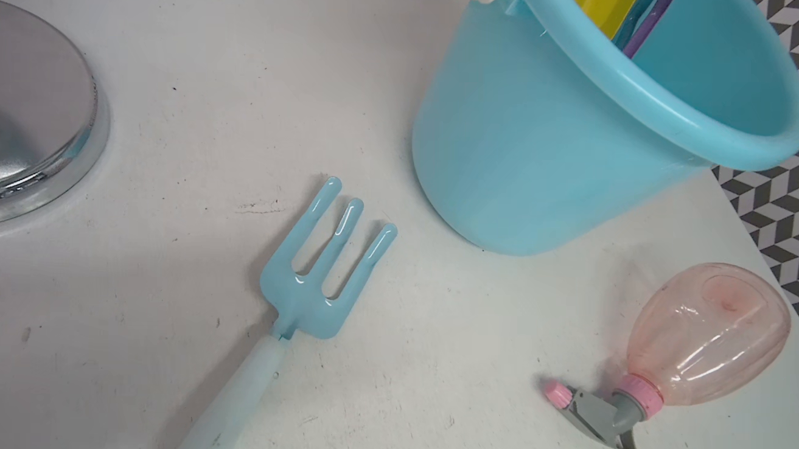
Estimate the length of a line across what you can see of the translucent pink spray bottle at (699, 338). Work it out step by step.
Real size ≈ 18.4 cm
Edges: (587, 433), (766, 283)
Apparent size = √((766 − 587)² + (433 − 283)²) = 234 px
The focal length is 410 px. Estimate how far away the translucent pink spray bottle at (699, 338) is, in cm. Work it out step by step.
Depth = focal length × real size / apparent size = 410 × 18.4 / 234 = 32.2 cm
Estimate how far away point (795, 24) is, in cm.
50.9
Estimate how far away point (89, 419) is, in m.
0.21
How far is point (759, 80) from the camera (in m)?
0.27
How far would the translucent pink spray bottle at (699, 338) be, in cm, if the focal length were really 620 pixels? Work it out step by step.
Depth = focal length × real size / apparent size = 620 × 18.4 / 234 = 48.8 cm
